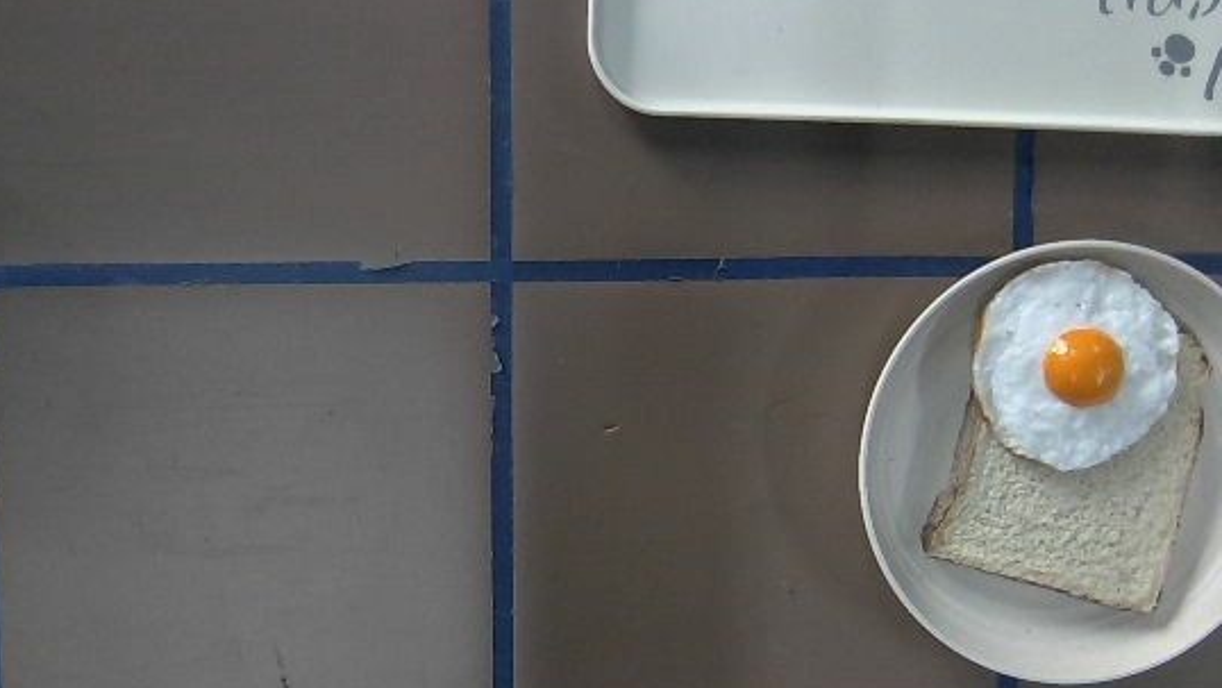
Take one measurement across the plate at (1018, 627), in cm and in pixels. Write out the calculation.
Physical size ≈ 19.4 cm
Opposite edges: (1040, 246), (1040, 680)
Size in pixels = 680 − 246 = 434 px
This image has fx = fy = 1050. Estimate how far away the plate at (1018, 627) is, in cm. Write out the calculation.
Distance from the camera = focal length × physical size / size in pixels = 1050 × 19.4 / 434 = 46.9 cm
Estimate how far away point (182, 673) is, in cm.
49.4
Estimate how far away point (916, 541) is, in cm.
48.1
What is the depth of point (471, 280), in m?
0.481
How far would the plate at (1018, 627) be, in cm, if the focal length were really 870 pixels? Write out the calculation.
Distance from the camera = focal length × physical size / size in pixels = 870 × 19.4 / 434 = 38.9 cm
